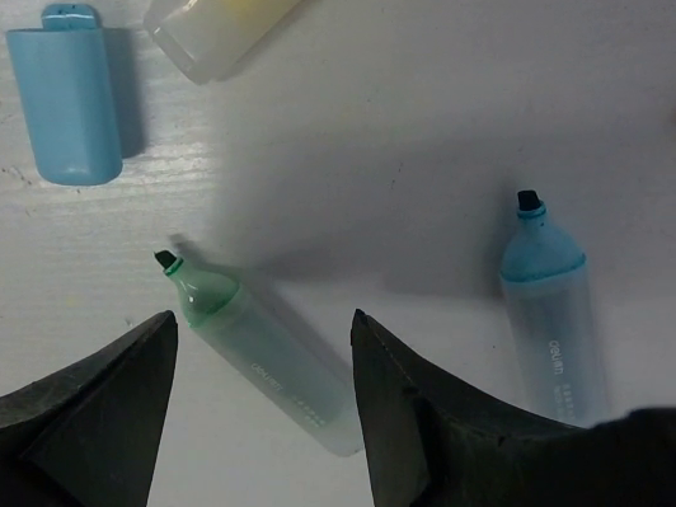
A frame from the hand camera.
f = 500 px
(1) If the photo were rotated 90 degrees clockwise, would the green marker near [223, 311] appear above or below the light blue cap near [59, 57]?
A. below
B. above
Solution: A
(2) Suppose the image were accidentally flipped horizontally. Would the light blue cap near [59, 57] then show up to the left or right of the green marker near [223, 311]?
A. right
B. left
Solution: A
(3) If pixel rows were numbered from the bottom of the photo upward, which of the green marker near [223, 311] or the light blue cap near [59, 57] would sit on a higher-numbered row?
A. the light blue cap
B. the green marker
Solution: A
(4) To crop the green marker near [223, 311] out of the photo while keeping the light blue cap near [59, 57], which edge should you trim from: top or bottom?
A. top
B. bottom
Solution: B
